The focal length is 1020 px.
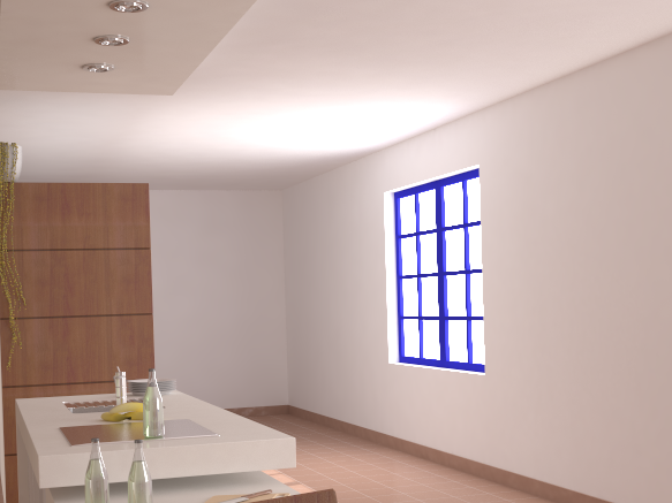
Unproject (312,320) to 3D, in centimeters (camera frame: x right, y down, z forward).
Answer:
(-24, 71, 1047)

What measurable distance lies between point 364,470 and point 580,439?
6.64 ft

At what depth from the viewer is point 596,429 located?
18.7ft

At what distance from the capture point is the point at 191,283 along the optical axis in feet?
36.3

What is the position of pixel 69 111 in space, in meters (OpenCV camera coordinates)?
(-1.68, -0.89, 6.48)

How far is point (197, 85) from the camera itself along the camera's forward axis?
19.3 ft

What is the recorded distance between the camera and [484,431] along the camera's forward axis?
6.94 metres

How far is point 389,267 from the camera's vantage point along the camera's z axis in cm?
860

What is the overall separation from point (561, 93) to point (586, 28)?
3.63 ft

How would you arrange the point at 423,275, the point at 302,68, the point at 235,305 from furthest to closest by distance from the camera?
1. the point at 235,305
2. the point at 423,275
3. the point at 302,68

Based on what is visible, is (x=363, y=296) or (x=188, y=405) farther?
(x=363, y=296)

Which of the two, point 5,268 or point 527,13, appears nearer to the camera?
point 527,13

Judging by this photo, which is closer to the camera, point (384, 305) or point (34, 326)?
point (34, 326)

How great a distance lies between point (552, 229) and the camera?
20.1 feet

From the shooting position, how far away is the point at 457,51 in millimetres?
5295

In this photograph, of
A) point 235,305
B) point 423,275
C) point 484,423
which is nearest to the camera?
point 484,423

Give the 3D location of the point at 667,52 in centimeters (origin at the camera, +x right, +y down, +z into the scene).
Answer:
(162, -97, 513)

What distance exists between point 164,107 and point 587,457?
333cm

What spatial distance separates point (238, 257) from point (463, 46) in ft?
20.9

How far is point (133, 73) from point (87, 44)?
56 cm

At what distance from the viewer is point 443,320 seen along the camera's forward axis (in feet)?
25.5

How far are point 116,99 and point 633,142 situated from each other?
9.79 feet

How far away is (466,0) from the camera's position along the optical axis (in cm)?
441
